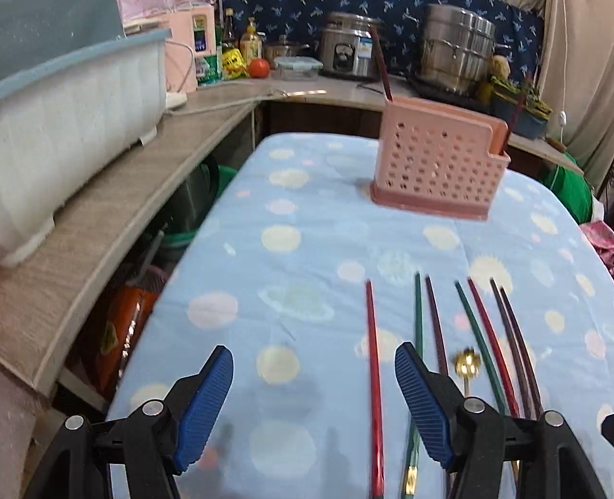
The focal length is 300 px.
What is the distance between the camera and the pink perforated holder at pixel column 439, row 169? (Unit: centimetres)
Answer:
The camera is 34.8 cm from the pink perforated holder at pixel column 439, row 169.
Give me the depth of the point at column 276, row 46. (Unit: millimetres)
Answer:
Close to 975 mm.
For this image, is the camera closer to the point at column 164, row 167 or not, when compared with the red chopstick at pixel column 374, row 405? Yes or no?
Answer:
No.
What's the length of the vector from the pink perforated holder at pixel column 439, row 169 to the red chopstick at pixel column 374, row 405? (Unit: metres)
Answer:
Estimated: 0.294 m.
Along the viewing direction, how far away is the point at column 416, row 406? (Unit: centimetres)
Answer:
Depth: 8.3 cm.
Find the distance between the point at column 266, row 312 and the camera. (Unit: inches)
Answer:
Around 10.4 in.
